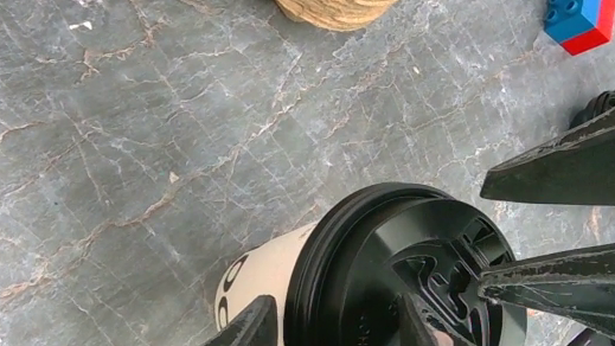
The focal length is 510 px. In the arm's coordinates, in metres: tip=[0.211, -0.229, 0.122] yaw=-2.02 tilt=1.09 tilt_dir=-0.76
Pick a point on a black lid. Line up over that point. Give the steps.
Black lid: pixel (403, 241)
Spot straight below the gripper: (336, 307)
Gap right in the picture ≈ 0.019 m
Gap up in the picture ≈ 0.019 m
Picture right, in the arm's axes = (cos(yaw), sin(yaw)) = (cos(-2.02), sin(-2.02)) = (-0.434, -0.901)
Picture up, in the arm's axes = (-sin(yaw), cos(yaw)) = (0.901, -0.434)
Move = gap right × picture right + gap up × picture up = 0.019 × (-0.434, -0.901) + 0.019 × (0.901, -0.434) = (0.009, -0.025) m
New position = tip + move = (0.211, -0.229) + (0.009, -0.025) = (0.220, -0.254) m
Length of the move = √(0.009² + (-0.025)²) = 0.027 m
Lined up before moving (within 0.02 m)? 0.027 ≥ 0.02, so no
